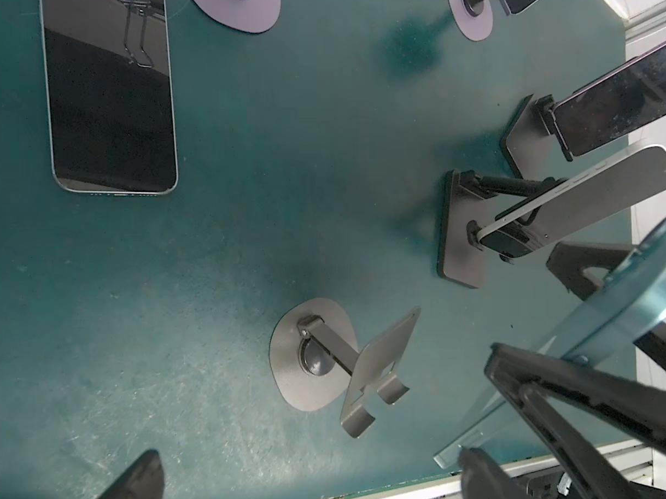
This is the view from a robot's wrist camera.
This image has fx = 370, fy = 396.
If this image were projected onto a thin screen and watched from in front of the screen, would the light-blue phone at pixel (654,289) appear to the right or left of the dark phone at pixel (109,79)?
right
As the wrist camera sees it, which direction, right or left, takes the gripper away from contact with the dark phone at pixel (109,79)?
right
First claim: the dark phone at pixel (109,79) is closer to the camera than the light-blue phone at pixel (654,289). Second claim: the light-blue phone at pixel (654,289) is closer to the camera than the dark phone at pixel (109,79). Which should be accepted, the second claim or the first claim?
the second claim
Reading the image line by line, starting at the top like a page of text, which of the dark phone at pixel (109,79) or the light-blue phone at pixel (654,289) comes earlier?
the dark phone
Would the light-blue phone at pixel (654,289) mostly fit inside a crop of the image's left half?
no
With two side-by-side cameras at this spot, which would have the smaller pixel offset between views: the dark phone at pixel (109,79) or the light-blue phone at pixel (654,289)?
the dark phone
